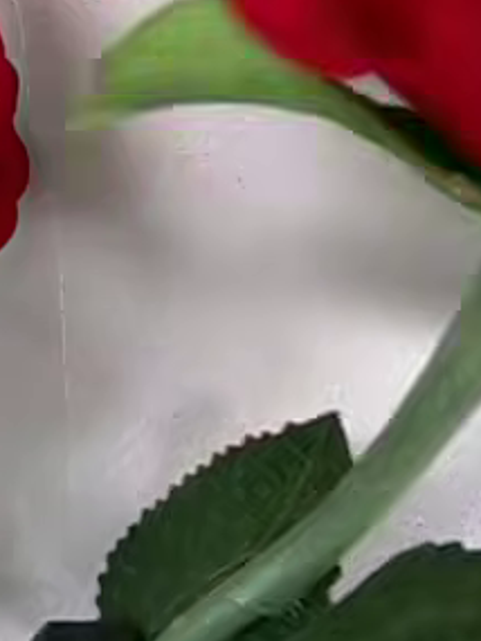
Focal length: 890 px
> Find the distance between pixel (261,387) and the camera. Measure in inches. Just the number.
4.1
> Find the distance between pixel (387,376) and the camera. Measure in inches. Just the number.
4.1
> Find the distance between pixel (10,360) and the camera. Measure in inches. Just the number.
4.2
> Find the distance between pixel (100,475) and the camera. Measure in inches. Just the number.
4.3
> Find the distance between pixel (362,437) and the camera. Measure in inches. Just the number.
4.1
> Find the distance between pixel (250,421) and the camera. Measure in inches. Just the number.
4.2
